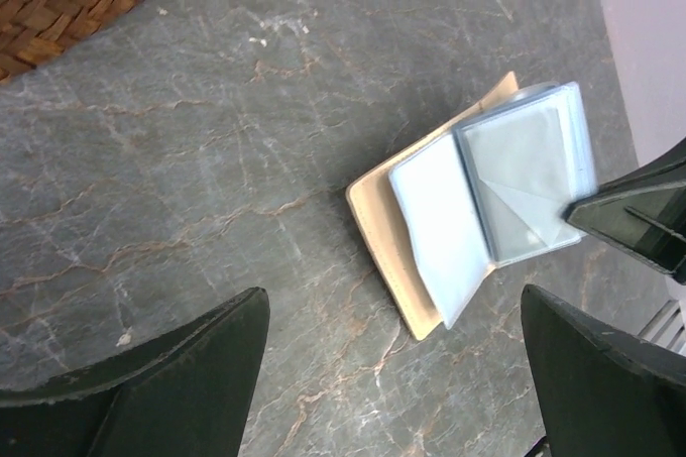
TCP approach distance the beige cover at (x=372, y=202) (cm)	7.6
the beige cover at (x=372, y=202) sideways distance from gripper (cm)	1.1 to the left
